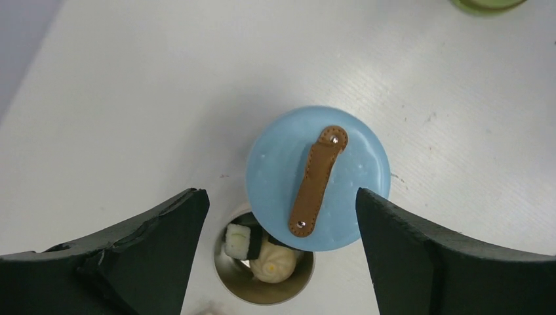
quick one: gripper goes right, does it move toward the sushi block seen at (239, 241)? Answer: No
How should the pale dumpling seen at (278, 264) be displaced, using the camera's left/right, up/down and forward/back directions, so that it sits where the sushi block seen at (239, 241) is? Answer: Left: 0.05 m, up: 0.03 m, forward: 0.00 m
